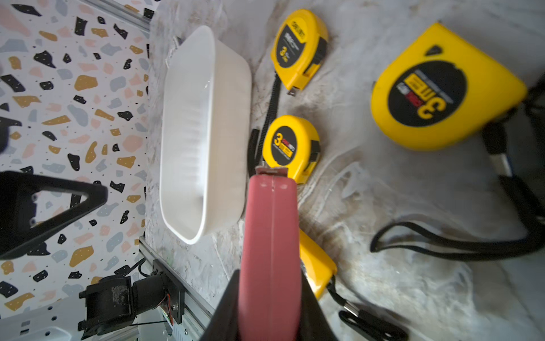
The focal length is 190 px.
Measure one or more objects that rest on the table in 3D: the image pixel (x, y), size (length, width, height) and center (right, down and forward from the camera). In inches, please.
yellow tape measure: [299, 51], [2.1, 2.0, 1.1], [1.1, -4.1, 7.2] in

